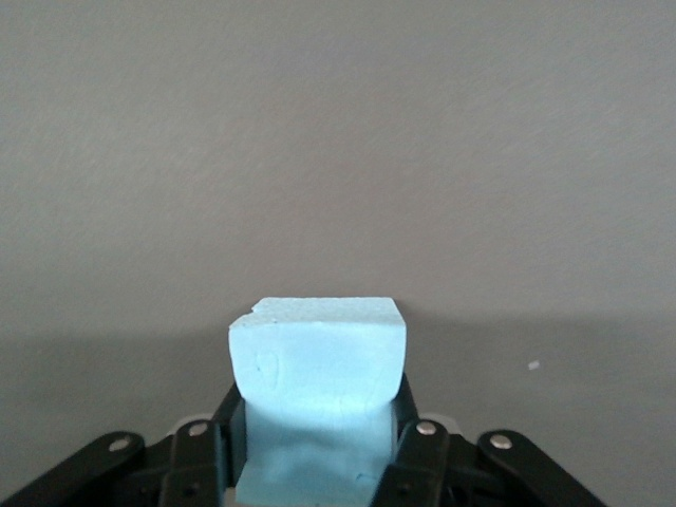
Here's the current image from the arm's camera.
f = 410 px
Prompt: Which would the camera see as farther away: the spot at pixel (83, 27) or the small pale sky-blue foam cube at pixel (317, 364)?
Response: That would be the spot at pixel (83, 27).

Prompt: Say how far the spot at pixel (658, 192) is from the small pale sky-blue foam cube at pixel (317, 364).
Response: The distance is about 18.8 cm.

Prompt: Not the pixel distance, the real one: how far is the spot at pixel (364, 192) from the spot at pixel (404, 63)?
Response: approx 6.5 cm

